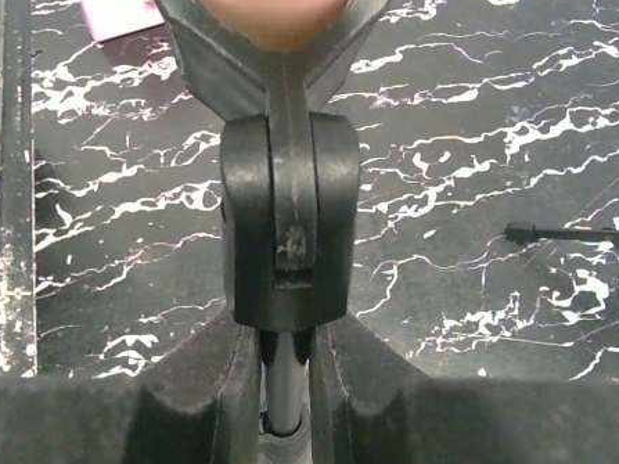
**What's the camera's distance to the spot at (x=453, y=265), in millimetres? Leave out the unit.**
389

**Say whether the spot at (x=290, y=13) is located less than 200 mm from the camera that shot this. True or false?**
true

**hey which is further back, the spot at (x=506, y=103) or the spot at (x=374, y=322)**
spot at (x=506, y=103)

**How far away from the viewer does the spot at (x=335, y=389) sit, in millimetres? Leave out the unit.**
74

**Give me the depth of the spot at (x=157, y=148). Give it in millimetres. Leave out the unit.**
442

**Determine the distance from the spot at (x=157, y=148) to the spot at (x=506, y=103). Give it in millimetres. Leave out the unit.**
291

